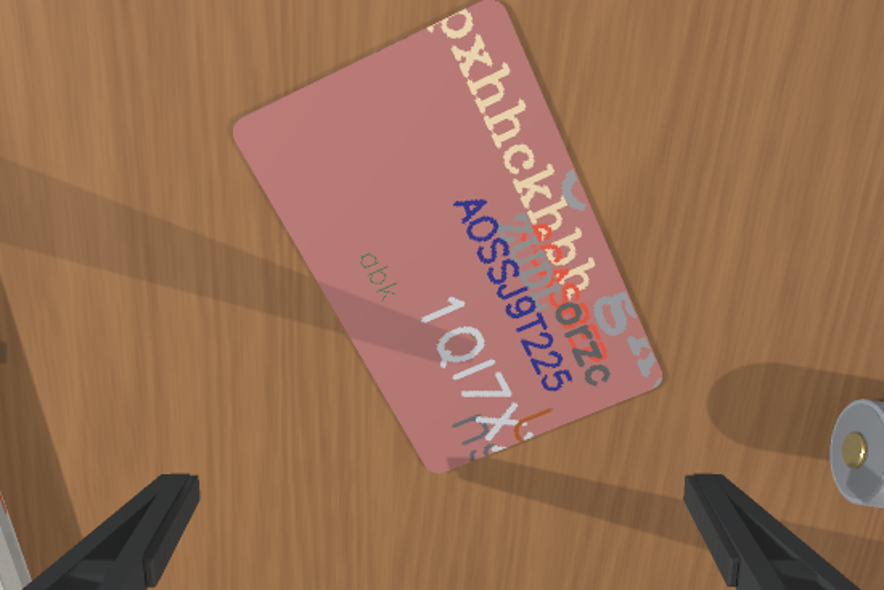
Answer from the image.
Prompt: Find: distance between gripper tips and the card at 454,238. (in m) Format: JSON
Response: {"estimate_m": 0.046}

Prompt: What's the remaining forward stroke to the spot at pixel 118,312? (in m) Format: JSON
Response: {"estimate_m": 0.027}

Prompt: How far apart are the fingertips and the spot at pixel 442,100? (in m) Format: JSON
Response: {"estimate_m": 0.068}

Prompt: so is the spot at pixel 118,312 left of the tool tip or what
Format: JSON
Response: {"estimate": true}

